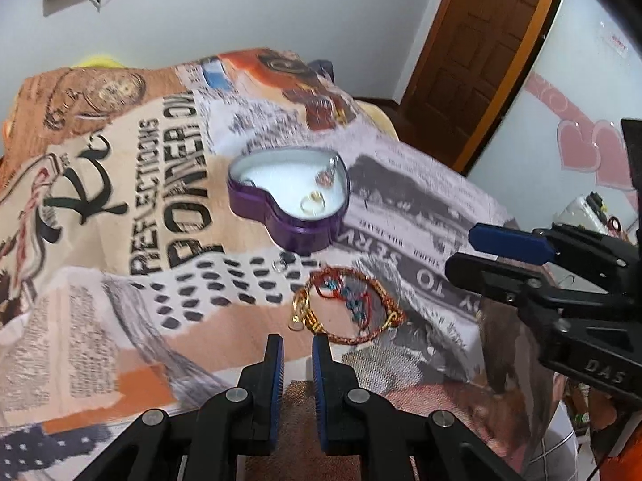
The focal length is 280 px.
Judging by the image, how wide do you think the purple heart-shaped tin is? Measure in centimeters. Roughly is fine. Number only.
9

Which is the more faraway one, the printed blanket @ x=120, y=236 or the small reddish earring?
small reddish earring

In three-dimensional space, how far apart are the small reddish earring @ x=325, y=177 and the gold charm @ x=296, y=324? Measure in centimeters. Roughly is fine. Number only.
12

